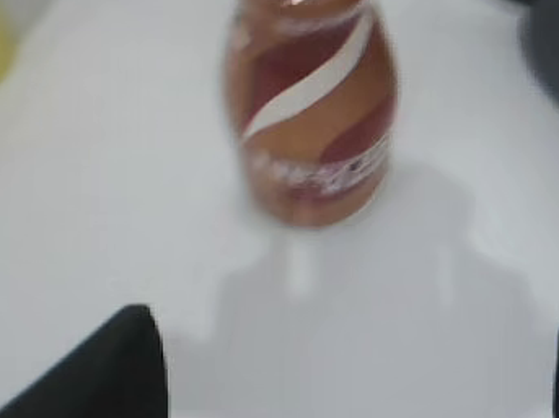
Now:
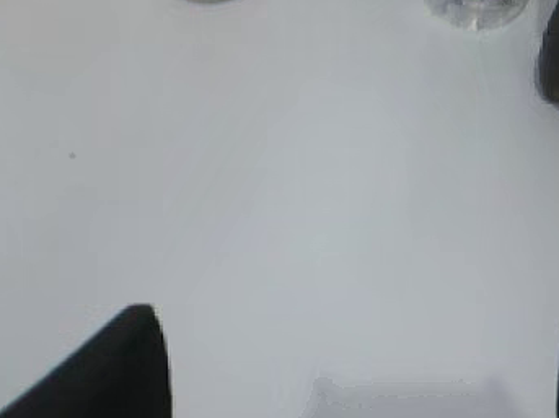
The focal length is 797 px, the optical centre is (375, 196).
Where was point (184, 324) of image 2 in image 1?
out of view
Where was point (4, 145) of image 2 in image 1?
out of view
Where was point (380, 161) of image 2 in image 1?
out of view
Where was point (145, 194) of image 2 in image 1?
out of view
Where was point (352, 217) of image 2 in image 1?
out of view
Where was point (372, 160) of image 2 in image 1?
out of view
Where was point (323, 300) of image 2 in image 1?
out of view
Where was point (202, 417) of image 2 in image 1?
out of view
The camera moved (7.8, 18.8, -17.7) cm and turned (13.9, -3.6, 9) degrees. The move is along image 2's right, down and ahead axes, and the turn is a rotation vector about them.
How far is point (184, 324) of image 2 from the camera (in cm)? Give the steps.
In image 1: out of view, so can't triangulate
Estimated depth ≈ 32.1 cm
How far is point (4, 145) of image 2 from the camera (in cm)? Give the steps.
In image 1: out of view, so can't triangulate
Estimated depth ≈ 38.5 cm
